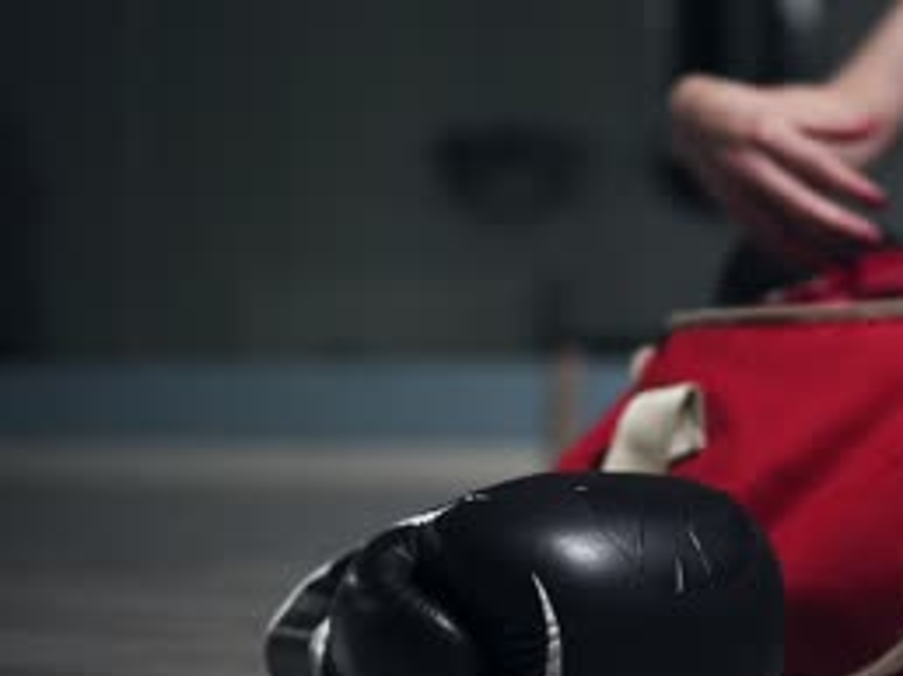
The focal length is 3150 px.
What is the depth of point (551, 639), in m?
1.602
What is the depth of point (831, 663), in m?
1.917
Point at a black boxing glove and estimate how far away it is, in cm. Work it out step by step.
Location: (551, 618)
Opposite edges: (271, 632), (782, 607)
Span in pixels = sqrt((782 - 271)^2 + (632 - 607)^2) = 512 px
Real span ≈ 26.5 cm
Distance from the camera = focal length * real span / span in pixels = 3150 * 26.5 / 512 = 163.0 cm
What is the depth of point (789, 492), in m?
1.934
